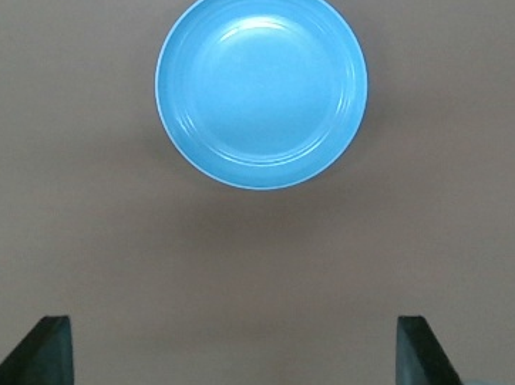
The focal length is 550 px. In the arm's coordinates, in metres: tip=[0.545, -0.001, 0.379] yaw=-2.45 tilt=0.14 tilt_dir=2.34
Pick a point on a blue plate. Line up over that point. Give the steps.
Blue plate: pixel (261, 74)
Going straight down, the gripper lands at: (255, 96)
Error right in the image ≈ 0.006 m
Error up in the image ≈ 0.021 m
Image right, in the arm's axes = (cos(yaw), sin(yaw)) = (cos(-2.45), sin(-2.45)) = (-0.770, -0.638)
Image up, in the arm's axes = (-sin(yaw), cos(yaw)) = (0.638, -0.770)
Move = error right * image right + error up * image up = 0.006 * (-0.770, -0.638) + 0.021 * (0.638, -0.770) = (0.009, -0.020) m
Target = tip + move = (0.545, -0.001) + (0.009, -0.020) = (0.554, -0.021) m
Length of the move = sqrt(0.009^2 + (-0.020)^2) = 0.022 m
Already lined up (within 0.02 m)? 0.022 >= 0.02, so no
